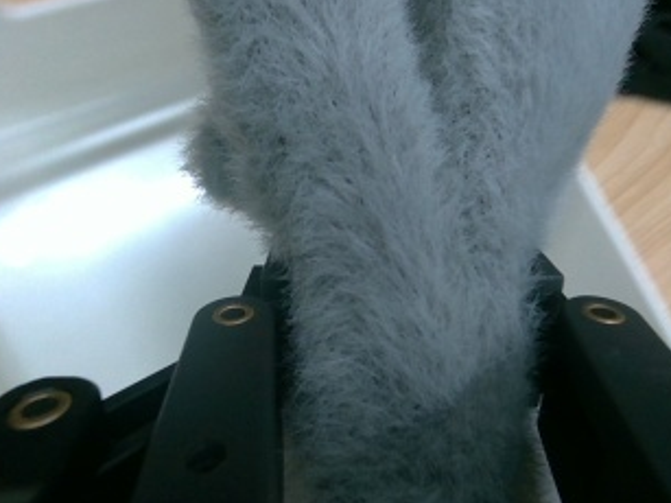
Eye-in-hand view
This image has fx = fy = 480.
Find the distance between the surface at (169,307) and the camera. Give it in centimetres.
Close to 19.8 cm.

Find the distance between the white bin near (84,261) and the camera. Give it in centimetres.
Close to 19.5 cm.

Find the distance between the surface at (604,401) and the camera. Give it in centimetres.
Close to 5.9 cm.

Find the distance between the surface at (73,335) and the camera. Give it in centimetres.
Close to 18.7 cm.

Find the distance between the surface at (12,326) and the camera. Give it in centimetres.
Close to 18.3 cm.

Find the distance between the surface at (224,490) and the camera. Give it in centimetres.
Close to 4.7 cm.

